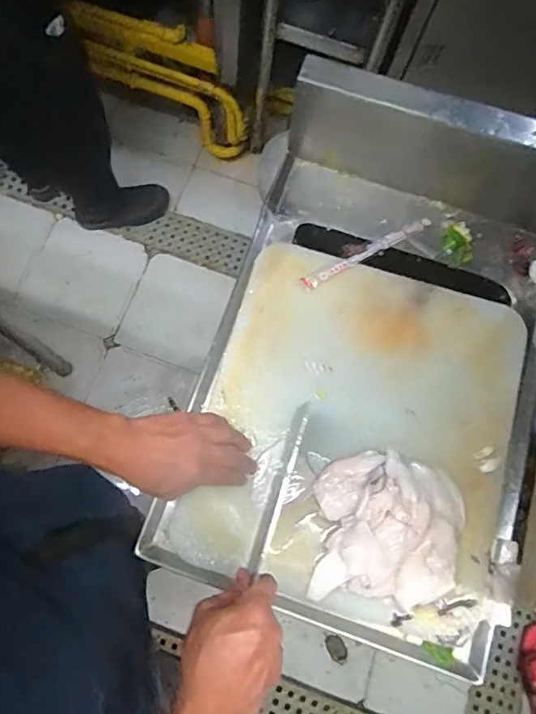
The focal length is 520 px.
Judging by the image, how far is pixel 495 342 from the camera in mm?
637

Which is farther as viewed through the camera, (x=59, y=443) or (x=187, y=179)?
(x=187, y=179)

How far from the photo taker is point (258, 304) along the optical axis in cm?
64.0

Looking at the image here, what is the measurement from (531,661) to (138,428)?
122.5 centimetres

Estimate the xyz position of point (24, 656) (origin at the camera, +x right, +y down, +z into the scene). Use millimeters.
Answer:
(-169, 208, 362)

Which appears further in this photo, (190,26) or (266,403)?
(190,26)

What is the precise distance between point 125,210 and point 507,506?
1.230 m

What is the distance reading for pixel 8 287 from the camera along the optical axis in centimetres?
140.9

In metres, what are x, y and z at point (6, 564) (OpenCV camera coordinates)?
(-0.203, 0.160, 0.398)

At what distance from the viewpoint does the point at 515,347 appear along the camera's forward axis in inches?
25.14

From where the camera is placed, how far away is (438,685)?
49.15 inches

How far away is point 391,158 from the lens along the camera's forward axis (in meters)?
0.705

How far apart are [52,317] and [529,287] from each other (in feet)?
3.811

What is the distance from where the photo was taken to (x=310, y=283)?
0.628 metres

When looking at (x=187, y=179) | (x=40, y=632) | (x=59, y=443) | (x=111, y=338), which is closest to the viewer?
(x=40, y=632)

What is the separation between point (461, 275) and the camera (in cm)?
69.2

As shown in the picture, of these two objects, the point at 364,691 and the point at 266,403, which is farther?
the point at 364,691

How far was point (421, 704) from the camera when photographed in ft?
4.082

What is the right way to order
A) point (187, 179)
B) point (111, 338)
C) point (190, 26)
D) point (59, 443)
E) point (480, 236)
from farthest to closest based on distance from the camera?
1. point (187, 179)
2. point (111, 338)
3. point (190, 26)
4. point (480, 236)
5. point (59, 443)

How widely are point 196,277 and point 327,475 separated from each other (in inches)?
38.20

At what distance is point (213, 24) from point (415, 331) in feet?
3.132

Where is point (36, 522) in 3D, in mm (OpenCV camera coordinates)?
(-203, 145, 452)

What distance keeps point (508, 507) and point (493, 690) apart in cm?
90.8
